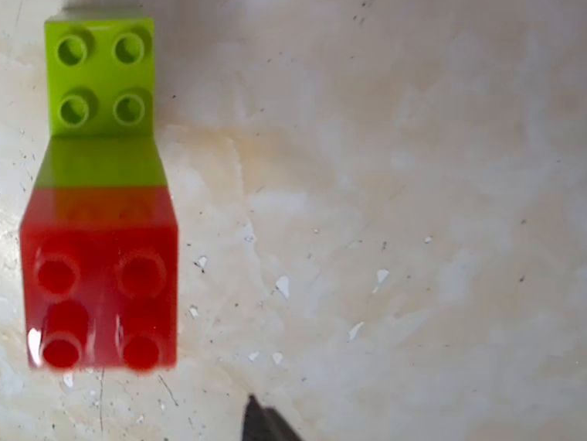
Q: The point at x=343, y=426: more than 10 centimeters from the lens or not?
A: yes
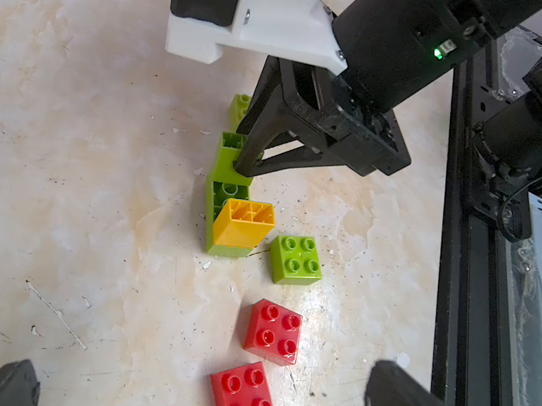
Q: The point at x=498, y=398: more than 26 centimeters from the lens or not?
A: yes
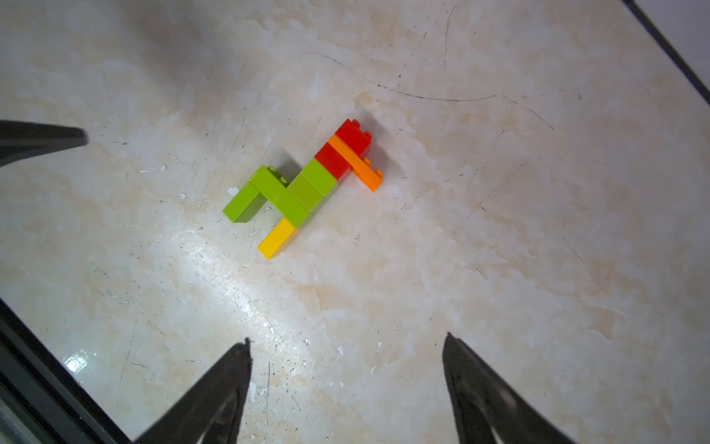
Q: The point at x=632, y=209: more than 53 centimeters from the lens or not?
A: no
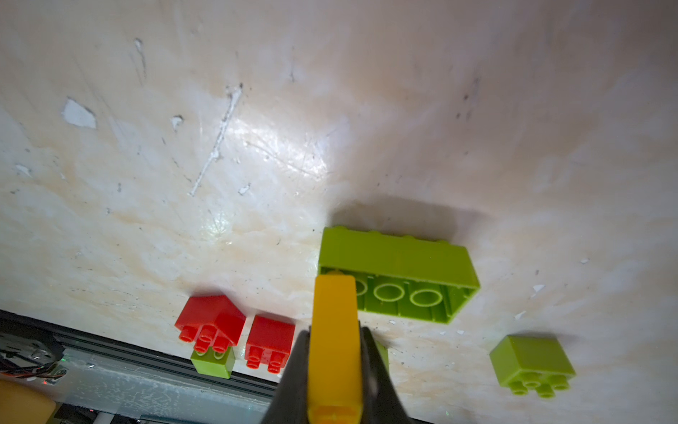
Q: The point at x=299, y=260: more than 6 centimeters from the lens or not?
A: yes
